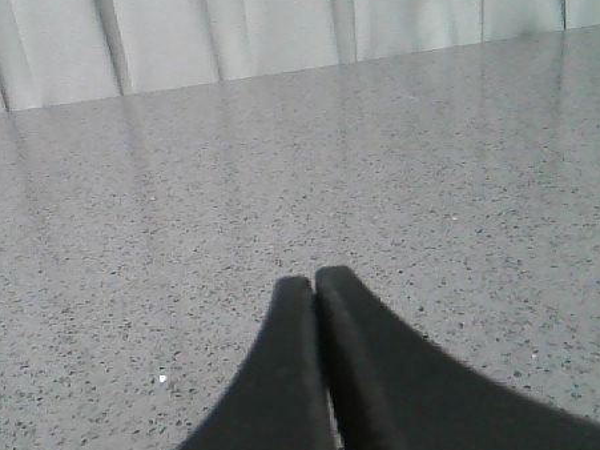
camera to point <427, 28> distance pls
710 millimeters from the camera.
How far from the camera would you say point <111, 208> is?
About 473 millimeters from the camera.
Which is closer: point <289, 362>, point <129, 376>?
Point <289, 362> is nearer.
